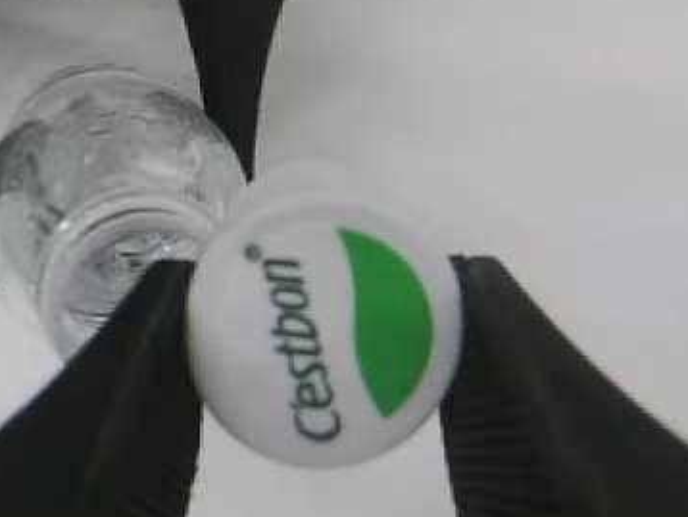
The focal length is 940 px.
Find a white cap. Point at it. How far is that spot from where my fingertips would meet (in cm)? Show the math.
Where the fingertips would meet: at (325, 334), depth ~ 12.1 cm
White cap: at (323, 341), depth ~ 10.3 cm
Forward = object depth - fingertip depth = 10.3 - 12.1 = -1.8 cm
Right of the fingertips ~ 0.0 cm
Down from the fingertips ~ -0.3 cm
Total distance = sqrt(forward**2 + right**2 + down**2) = sqrt((-1.8)**2 + 0.0**2 + (-0.3)**2) = 1.8 cm
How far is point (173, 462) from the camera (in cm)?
10.1
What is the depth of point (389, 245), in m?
0.10
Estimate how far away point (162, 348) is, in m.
0.10
